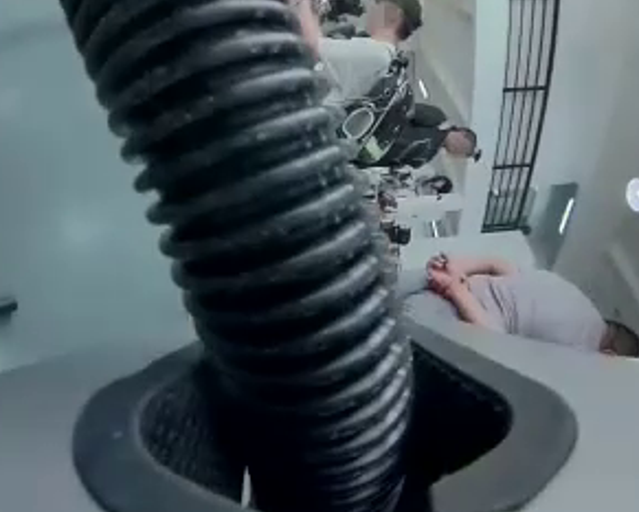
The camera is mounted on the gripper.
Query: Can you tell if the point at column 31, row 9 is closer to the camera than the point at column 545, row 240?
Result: Yes.
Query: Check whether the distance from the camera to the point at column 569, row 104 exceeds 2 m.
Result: Yes.
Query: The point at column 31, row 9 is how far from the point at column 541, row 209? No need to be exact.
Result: About 7.8 m.
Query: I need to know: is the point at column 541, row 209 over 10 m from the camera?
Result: No.
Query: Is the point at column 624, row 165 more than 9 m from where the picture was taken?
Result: No.
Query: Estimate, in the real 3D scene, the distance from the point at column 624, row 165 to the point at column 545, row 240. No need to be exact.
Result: About 2.3 m.
